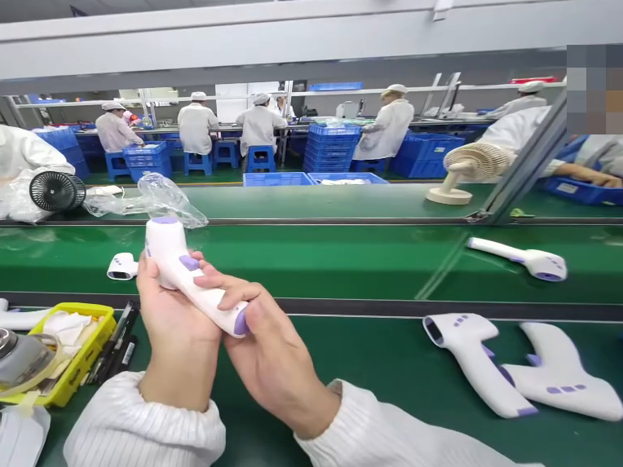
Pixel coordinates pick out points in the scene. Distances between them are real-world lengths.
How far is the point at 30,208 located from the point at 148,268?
0.76 meters

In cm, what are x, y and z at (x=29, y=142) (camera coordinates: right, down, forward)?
(-124.5, -54.0, 76.6)

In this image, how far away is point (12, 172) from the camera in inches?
31.44

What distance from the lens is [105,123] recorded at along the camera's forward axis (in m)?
2.34

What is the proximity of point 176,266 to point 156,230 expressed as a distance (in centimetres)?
4.9

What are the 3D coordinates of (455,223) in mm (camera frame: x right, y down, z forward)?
(384, -47, 922)

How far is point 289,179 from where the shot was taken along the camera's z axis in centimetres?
183.6

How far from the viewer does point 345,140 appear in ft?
10.91

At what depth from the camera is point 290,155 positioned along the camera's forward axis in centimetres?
459.0

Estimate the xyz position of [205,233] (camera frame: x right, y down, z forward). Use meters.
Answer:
(-0.297, 0.007, 0.694)

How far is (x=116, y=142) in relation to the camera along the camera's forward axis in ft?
8.36

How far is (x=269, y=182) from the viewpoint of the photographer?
6.022 feet

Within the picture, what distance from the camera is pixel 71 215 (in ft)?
2.23

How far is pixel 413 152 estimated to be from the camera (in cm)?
404.4
